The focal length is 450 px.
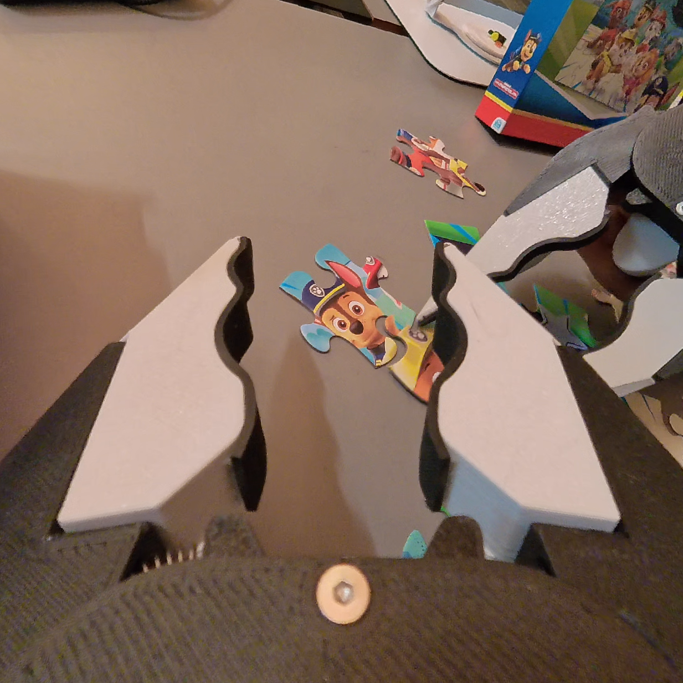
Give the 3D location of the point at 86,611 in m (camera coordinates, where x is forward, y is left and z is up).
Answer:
(0.053, 0.028, -0.029)

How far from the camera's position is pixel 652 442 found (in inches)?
2.89

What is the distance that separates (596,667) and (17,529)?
0.07 metres

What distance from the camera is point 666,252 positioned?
19.1cm

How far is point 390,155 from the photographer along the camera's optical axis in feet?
0.95

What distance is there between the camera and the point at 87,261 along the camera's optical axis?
0.578 feet

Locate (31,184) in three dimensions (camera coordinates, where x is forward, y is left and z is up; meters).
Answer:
(0.182, 0.128, 0.067)

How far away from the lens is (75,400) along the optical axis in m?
0.08

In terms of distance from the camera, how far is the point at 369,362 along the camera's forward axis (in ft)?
0.67

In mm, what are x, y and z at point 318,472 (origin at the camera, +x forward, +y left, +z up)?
(172, 8, -46)

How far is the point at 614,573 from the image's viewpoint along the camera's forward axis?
5.9 centimetres

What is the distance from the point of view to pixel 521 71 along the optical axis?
12.72 inches

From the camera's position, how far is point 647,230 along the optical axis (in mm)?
193
